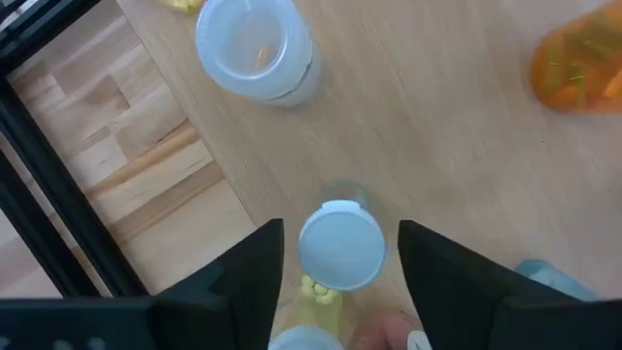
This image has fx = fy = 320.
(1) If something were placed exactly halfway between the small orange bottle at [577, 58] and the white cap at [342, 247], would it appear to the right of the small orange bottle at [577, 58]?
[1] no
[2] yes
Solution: [1] no
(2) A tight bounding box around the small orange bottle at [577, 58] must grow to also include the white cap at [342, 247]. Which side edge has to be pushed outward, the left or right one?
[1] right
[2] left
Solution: [2] left
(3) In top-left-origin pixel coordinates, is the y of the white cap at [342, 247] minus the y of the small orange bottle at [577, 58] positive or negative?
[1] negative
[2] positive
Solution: [2] positive
